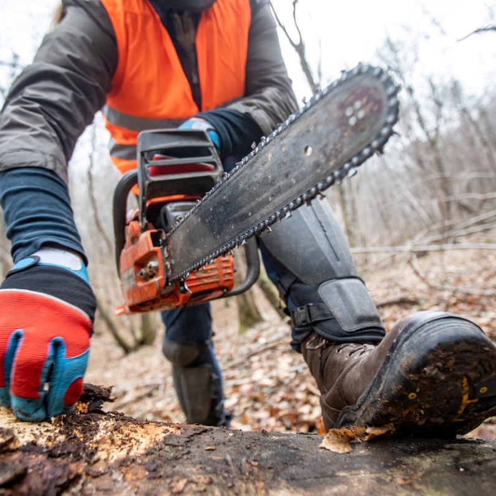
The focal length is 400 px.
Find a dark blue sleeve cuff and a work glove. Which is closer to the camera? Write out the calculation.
Dark blue sleeve cuff: at (36, 211), depth ≈ 48.4 cm
Work glove: at (35, 335), depth ≈ 39.4 cm
Comparison: 39.4 < 48.4
Answer: work glove
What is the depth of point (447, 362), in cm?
34.2
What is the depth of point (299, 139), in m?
0.357
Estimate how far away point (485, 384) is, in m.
0.354
